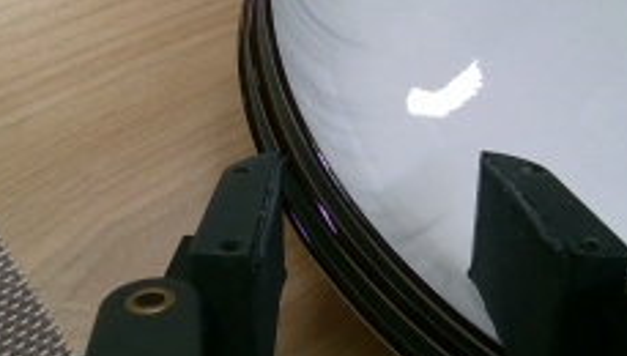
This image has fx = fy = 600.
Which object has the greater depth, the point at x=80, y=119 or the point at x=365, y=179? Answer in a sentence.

In terms of distance to the camera, between the point at x=80, y=119 and the point at x=365, y=179 the larger belongs to the point at x=80, y=119.

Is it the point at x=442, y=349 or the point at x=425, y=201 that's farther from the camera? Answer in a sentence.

Seen from the camera, of the point at x=442, y=349 and the point at x=425, y=201 the further one is the point at x=425, y=201.

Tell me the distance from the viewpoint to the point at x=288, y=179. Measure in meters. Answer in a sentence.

Relative to the camera, the point at x=288, y=179 sits at a depth of 0.09 meters.

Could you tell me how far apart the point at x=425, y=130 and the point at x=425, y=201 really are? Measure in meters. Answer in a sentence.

Measured in 3D, the distance from the point at x=425, y=130 to the point at x=425, y=201 is 0.02 meters.

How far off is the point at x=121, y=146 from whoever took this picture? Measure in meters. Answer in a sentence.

Measured from the camera, the point at x=121, y=146 is 0.15 meters away.

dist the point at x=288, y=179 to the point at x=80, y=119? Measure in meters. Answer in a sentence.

The point at x=288, y=179 and the point at x=80, y=119 sit about 0.08 meters from each other.

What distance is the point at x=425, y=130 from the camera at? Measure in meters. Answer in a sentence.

Relative to the camera, the point at x=425, y=130 sits at a depth of 0.15 meters.

